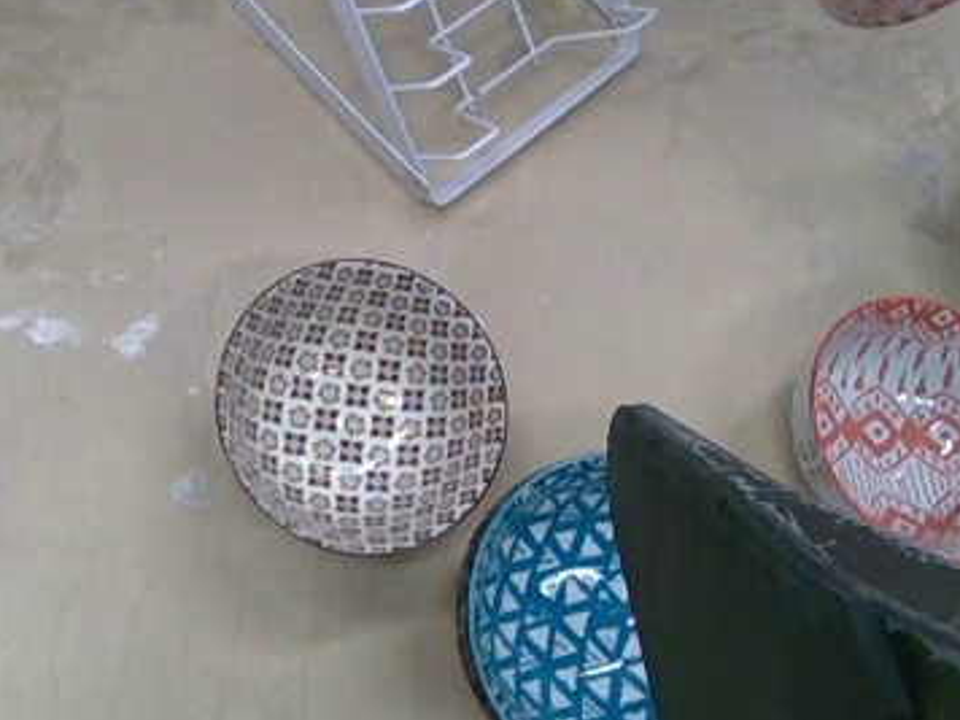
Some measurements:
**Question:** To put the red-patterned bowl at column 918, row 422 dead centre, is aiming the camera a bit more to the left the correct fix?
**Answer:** no

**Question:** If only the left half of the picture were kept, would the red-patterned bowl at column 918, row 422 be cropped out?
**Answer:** yes

